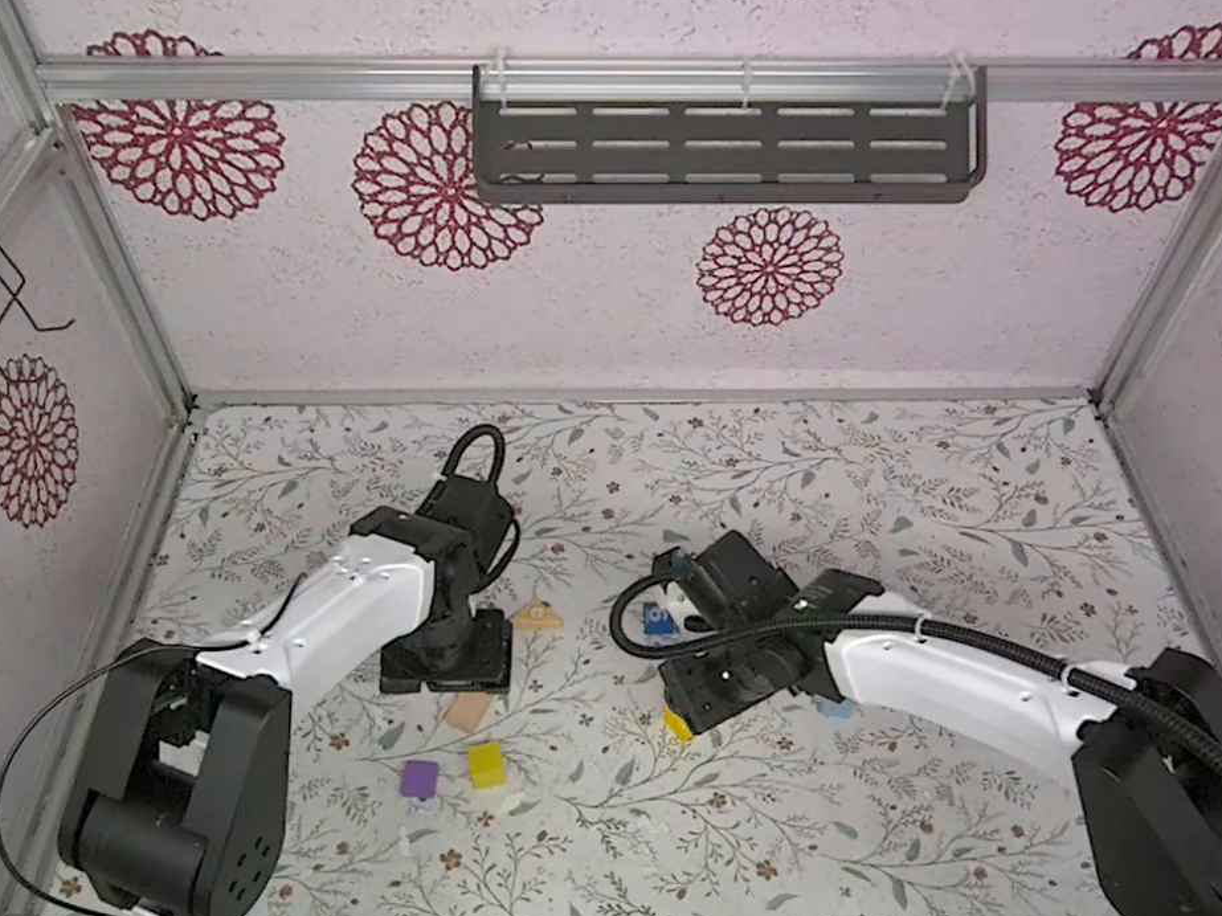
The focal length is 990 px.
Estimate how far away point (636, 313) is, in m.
1.198
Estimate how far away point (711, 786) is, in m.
0.919
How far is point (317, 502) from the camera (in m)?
1.134
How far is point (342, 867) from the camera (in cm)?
87.4
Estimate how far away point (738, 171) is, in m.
0.950
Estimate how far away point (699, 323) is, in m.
1.217
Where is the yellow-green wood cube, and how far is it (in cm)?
(489, 768), 91.1 cm
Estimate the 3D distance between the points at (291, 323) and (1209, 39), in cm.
101.5
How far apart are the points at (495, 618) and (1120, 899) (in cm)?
50.8
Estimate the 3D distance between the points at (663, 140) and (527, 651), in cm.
52.4
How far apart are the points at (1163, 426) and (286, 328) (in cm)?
108.2
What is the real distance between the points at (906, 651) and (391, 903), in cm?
51.5
